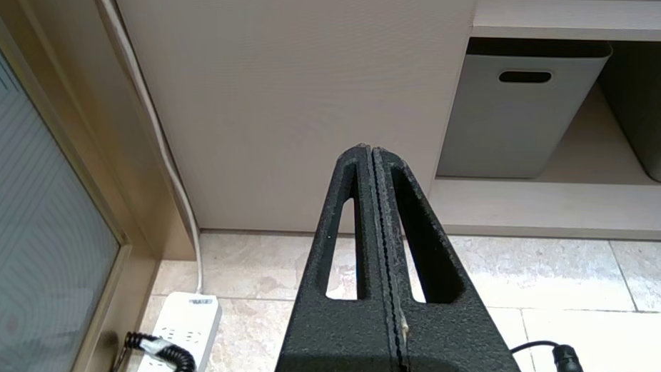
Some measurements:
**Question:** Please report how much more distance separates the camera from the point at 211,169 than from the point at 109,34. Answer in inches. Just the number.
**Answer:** 9.2

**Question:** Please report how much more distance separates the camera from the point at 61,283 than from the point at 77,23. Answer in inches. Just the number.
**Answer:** 4.0

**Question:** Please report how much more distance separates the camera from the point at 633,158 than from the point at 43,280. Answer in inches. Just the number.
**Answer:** 15.1

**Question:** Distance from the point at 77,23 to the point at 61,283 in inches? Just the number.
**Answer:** 13.1

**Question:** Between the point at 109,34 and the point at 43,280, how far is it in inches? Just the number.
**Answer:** 12.3

